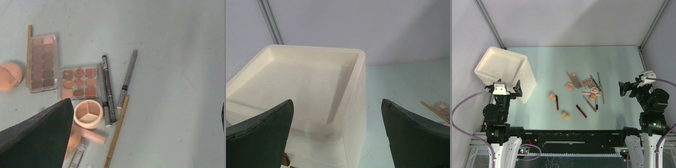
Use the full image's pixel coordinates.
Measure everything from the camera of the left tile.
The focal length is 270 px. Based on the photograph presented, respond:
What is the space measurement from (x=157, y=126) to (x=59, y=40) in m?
0.27

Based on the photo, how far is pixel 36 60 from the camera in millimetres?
540

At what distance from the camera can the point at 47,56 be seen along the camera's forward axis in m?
0.54

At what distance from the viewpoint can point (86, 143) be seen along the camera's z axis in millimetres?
447

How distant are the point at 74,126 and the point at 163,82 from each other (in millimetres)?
178

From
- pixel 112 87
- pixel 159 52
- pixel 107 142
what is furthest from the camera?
pixel 159 52

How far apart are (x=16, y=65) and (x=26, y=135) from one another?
456 millimetres

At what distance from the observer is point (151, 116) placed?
0.46 metres

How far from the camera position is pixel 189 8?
588 mm

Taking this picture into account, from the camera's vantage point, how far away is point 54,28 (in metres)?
0.59

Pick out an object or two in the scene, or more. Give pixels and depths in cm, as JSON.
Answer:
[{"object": "round puff", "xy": [6, 76], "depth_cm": 51.6}, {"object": "round compact", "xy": [88, 112], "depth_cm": 46.2}]

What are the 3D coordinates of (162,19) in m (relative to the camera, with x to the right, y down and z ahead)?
(0.113, -0.143, 0.576)

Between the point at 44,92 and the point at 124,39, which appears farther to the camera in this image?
the point at 124,39

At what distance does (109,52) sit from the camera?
542mm

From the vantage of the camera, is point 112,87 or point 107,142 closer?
point 107,142

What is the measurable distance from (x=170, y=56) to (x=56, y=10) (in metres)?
0.28

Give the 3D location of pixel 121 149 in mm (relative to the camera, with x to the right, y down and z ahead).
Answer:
(17, 106, 436)

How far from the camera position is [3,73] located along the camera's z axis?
519 mm
